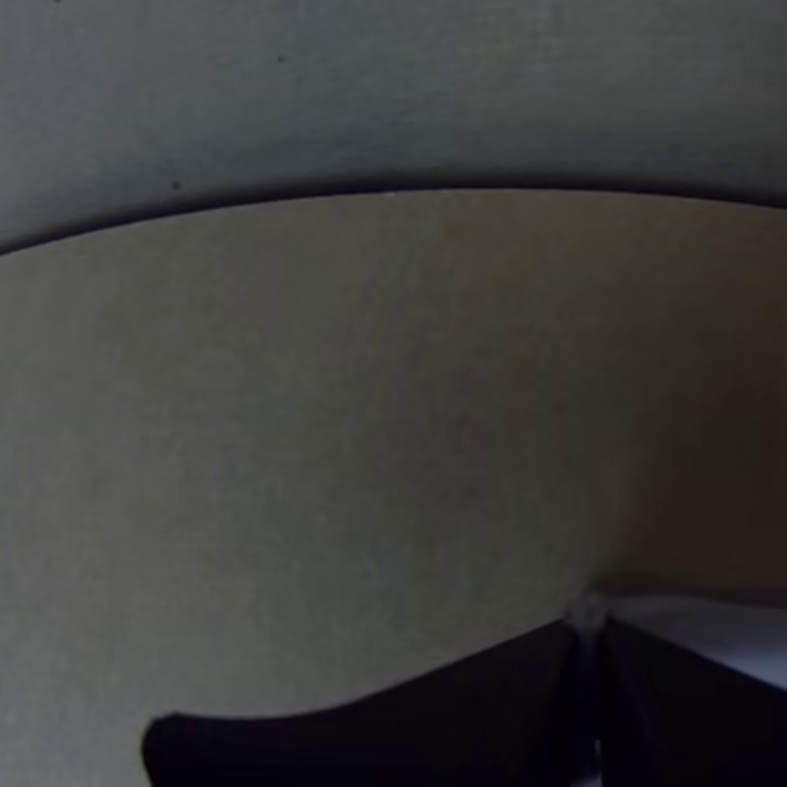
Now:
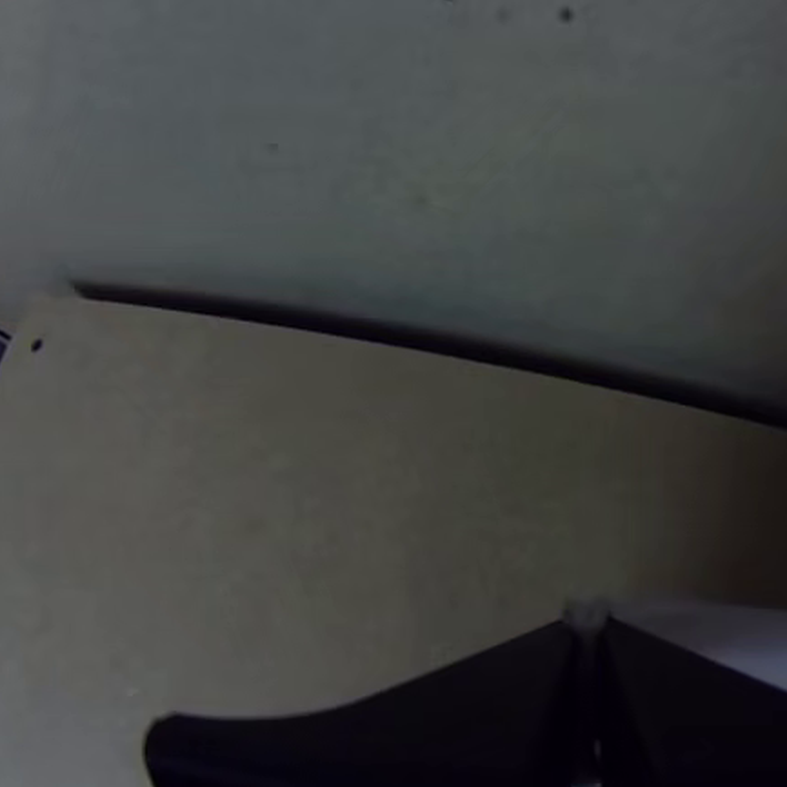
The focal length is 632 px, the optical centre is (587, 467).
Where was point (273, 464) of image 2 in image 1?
[115, 387]
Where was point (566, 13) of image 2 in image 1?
out of view
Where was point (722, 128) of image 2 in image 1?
out of view
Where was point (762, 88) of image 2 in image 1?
out of view
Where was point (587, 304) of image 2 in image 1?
[500, 78]
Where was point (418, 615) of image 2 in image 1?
[294, 562]
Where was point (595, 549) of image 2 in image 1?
[552, 420]
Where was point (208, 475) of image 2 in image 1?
[53, 421]
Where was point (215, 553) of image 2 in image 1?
[62, 518]
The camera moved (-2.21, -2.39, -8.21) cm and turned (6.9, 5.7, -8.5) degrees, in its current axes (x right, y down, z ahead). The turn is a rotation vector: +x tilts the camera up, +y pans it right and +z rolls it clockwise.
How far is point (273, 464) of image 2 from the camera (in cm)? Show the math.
Same point in image 1: (115, 387)
Lens distortion: too large to triangulate
Estimated depth ~ 20.1 cm
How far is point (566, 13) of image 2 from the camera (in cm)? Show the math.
Same point in image 1: out of view, so can't triangulate
Estimated depth ~ 12.1 cm
